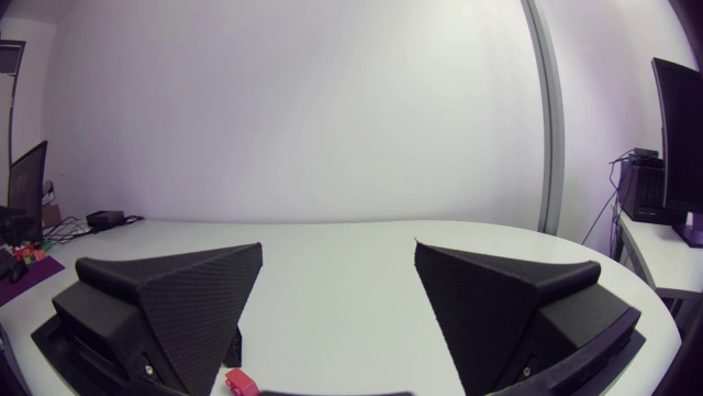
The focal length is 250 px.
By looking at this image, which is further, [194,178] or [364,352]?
[194,178]

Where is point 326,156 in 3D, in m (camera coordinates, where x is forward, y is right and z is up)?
(0.780, -0.049, 0.089)

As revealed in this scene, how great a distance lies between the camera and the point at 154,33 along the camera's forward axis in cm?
72.4

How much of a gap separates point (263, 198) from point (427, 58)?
716 millimetres

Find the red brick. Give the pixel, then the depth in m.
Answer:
(244,381), 0.182 m

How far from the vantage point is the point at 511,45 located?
65.6 centimetres

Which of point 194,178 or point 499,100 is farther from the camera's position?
point 194,178

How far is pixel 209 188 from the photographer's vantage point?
830 millimetres

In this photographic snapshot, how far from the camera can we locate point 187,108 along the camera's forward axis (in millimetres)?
781

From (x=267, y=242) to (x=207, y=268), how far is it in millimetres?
621

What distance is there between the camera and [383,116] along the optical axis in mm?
745

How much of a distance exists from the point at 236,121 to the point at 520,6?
1.197 m

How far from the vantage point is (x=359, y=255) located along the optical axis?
21.77 inches

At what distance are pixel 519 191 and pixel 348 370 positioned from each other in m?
0.840

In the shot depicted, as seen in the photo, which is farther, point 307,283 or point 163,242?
point 163,242

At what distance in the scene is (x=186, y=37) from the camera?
0.727m

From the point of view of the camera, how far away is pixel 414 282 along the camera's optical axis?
0.420 m

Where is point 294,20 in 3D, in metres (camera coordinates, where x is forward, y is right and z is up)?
(0.702, -0.160, 0.556)
